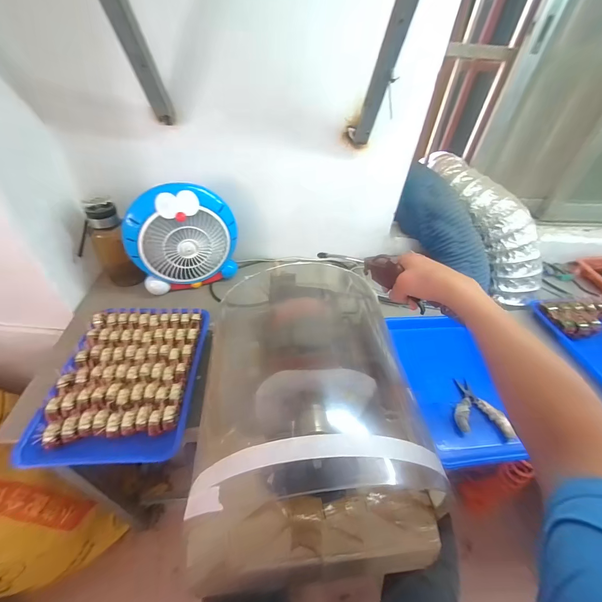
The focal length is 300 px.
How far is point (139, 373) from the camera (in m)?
0.541
